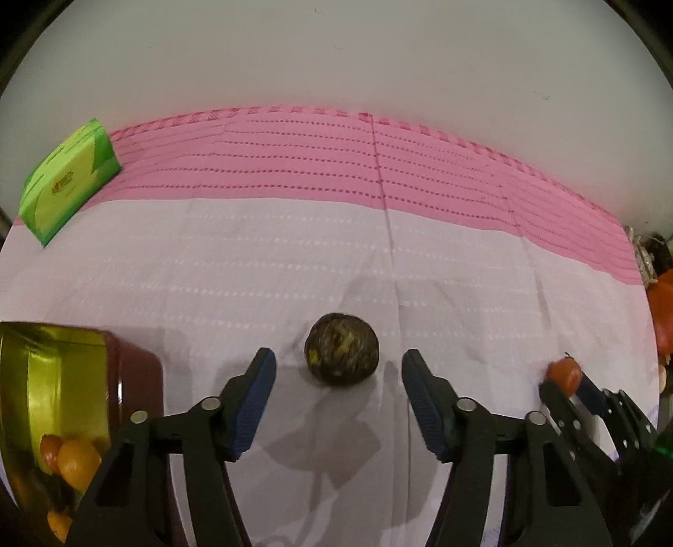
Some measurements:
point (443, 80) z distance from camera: 0.202 m
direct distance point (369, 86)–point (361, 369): 0.279 m
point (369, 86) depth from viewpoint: 0.222 m
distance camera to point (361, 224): 0.181 m
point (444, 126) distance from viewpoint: 0.256 m
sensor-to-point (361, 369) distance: 0.117 m
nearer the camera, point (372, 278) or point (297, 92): point (372, 278)
